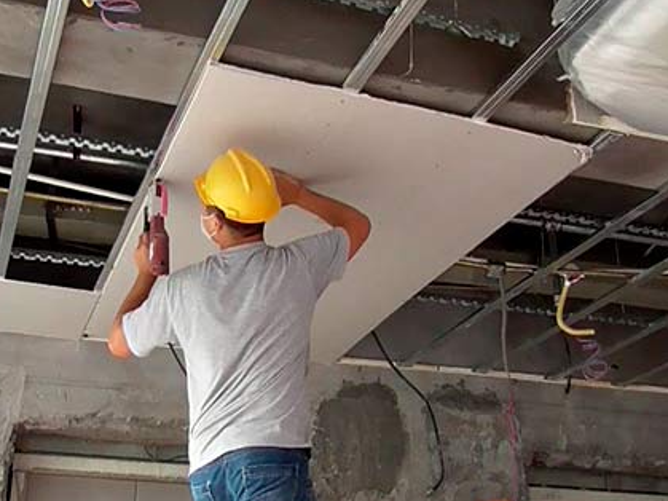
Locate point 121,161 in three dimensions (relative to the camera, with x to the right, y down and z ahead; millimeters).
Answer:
(-544, -227, 2625)

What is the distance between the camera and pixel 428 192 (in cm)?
259

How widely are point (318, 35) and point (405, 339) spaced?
6.43ft

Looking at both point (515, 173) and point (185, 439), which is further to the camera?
point (185, 439)

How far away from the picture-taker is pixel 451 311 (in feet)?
12.9

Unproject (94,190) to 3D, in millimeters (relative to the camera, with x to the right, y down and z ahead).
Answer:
(-624, -156, 2666)

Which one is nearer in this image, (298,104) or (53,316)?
(298,104)

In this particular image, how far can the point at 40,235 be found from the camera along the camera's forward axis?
322 centimetres

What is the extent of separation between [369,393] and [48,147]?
178 cm

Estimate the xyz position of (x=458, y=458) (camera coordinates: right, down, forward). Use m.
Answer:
(0.48, 0.81, 3.95)

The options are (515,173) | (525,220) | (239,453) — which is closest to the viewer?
(239,453)

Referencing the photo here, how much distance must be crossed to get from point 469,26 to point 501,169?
1.52 feet

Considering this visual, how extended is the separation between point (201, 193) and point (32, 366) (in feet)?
5.20

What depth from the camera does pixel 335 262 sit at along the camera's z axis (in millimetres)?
2295

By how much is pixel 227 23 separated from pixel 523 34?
654 millimetres

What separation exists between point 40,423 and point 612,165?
83.7 inches

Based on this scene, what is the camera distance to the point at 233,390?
2.11 meters

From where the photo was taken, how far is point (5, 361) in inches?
140

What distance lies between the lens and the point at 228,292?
219cm

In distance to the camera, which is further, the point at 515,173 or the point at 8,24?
the point at 515,173

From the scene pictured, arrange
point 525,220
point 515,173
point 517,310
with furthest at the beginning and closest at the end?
point 517,310 > point 525,220 > point 515,173

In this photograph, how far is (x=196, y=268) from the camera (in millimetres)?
2242

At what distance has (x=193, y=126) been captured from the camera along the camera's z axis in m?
2.26
